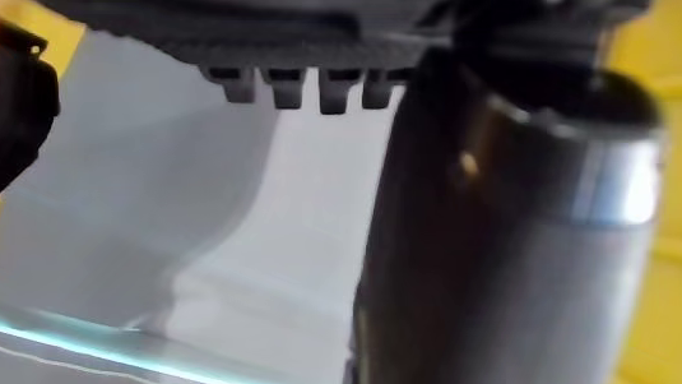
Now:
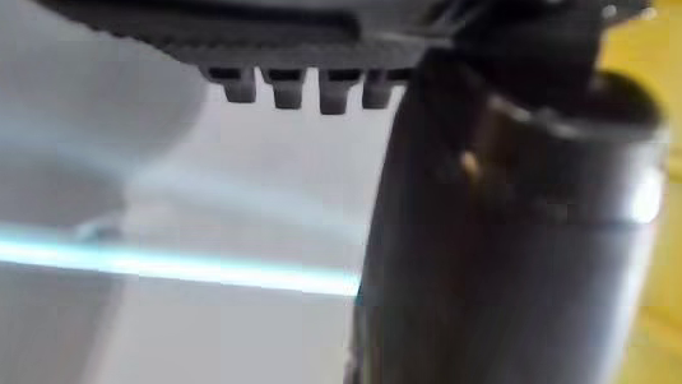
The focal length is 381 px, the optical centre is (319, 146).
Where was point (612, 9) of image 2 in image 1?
on the gripper
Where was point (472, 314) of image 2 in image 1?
on the gripper
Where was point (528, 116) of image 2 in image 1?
on the gripper
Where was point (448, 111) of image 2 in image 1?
on the gripper
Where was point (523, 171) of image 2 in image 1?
on the gripper
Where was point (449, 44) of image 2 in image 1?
on the gripper
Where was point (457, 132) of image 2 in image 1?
on the gripper
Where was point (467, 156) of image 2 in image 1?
on the gripper
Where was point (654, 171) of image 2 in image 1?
on the gripper
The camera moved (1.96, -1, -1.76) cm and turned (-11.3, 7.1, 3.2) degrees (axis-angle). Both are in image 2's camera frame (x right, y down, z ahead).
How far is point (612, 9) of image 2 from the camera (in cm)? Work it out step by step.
Match in image 1: it moves with the camera, so can't triangulate
Depth by eye ~ 5.1 cm
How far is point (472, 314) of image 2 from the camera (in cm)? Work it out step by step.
Match in image 1: it moves with the camera, so can't triangulate
Depth by eye ~ 5.1 cm
